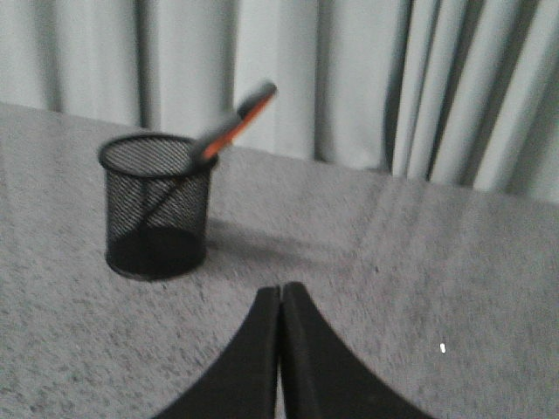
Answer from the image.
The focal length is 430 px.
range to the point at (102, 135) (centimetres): 60.4
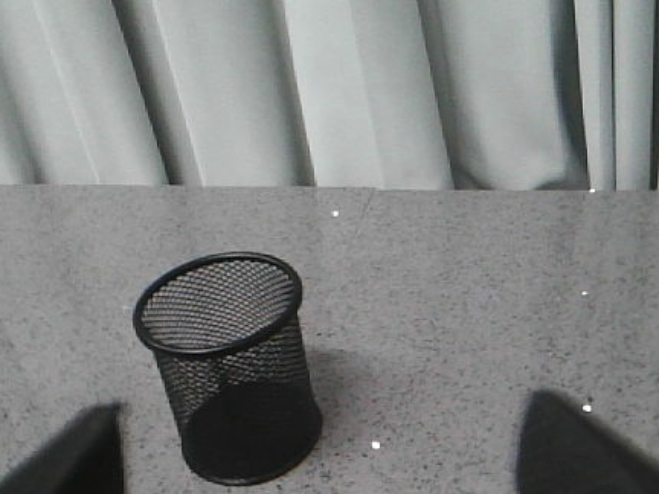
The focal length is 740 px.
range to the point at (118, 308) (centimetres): 56.9
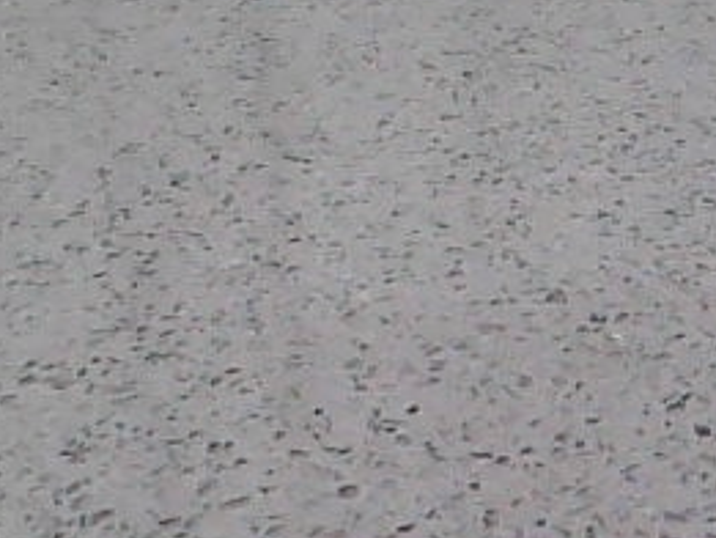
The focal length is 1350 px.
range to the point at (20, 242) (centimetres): 25.9
